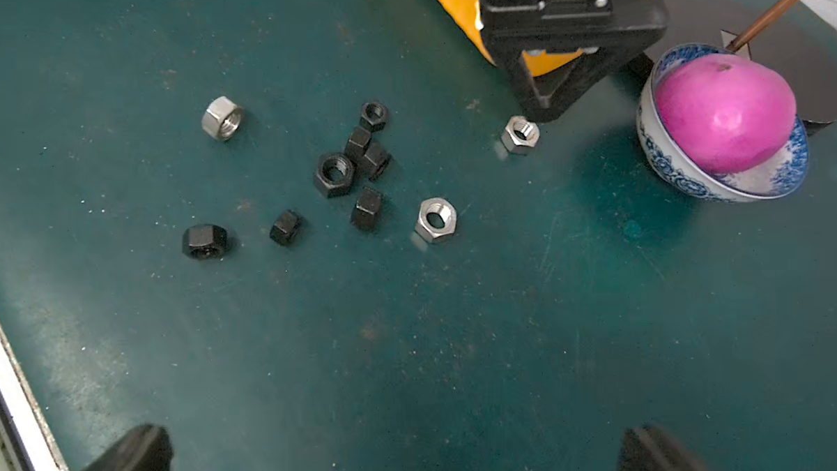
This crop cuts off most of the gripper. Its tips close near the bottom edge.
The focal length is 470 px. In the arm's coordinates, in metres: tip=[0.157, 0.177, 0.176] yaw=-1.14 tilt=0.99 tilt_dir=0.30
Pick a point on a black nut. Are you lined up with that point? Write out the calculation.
Black nut: at (203, 239)
Going straight down, the gripper lands at: (321, 465)
Gap right in the image ≈ -0.074 m
Gap up in the image ≈ 0.101 m
Image right, in the arm's axes = (cos(yaw), sin(yaw)) = (cos(-1.14), sin(-1.14)) = (0.418, -0.909)
Image up, in the arm's axes = (-sin(yaw), cos(yaw)) = (0.909, 0.418)
Move = gap right * image right + gap up * image up = -0.074 * (0.418, -0.909) + 0.101 * (0.909, 0.418) = (0.061, 0.109) m
Target = tip + move = (0.157, 0.177) + (0.061, 0.109) = (0.218, 0.286) m
Distance to move = sqrt(0.061^2 + 0.109^2) = 0.125 m
Lined up (within 0.02 m)? 0.125 >= 0.02, so no
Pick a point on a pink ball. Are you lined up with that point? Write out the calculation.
Pink ball: at (724, 100)
Going straight down, the gripper lands at: (321, 465)
Gap right in the image ≈ 0.234 m
Gap up in the image ≈ 0.194 m
Image right, in the arm's axes = (cos(yaw), sin(yaw)) = (cos(-1.14), sin(-1.14)) = (0.418, -0.909)
Image up, in the arm's axes = (-sin(yaw), cos(yaw)) = (0.909, 0.418)
Move = gap right * image right + gap up * image up = 0.234 * (0.418, -0.909) + 0.194 * (0.909, 0.418) = (0.274, -0.132) m
Target = tip + move = (0.157, 0.177) + (0.274, -0.132) = (0.431, 0.045) m
Distance to move = sqrt(0.274^2 + (-0.132)^2) = 0.304 m
Lined up (within 0.02 m)? 0.304 >= 0.02, so no
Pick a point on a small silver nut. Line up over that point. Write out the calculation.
Small silver nut: at (222, 117)
Going straight down, the gripper lands at: (321, 465)
Gap right in the image ≈ -0.077 m
Gap up in the image ≈ 0.175 m
Image right, in the arm's axes = (cos(yaw), sin(yaw)) = (cos(-1.14), sin(-1.14)) = (0.418, -0.909)
Image up, in the arm's axes = (-sin(yaw), cos(yaw)) = (0.909, 0.418)
Move = gap right * image right + gap up * image up = -0.077 * (0.418, -0.909) + 0.175 * (0.909, 0.418) = (0.127, 0.143) m
Target = tip + move = (0.157, 0.177) + (0.127, 0.143) = (0.284, 0.320) m
Distance to move = sqrt(0.127^2 + 0.143^2) = 0.191 m
Already lined up (within 0.02 m)? 0.191 >= 0.02, so no
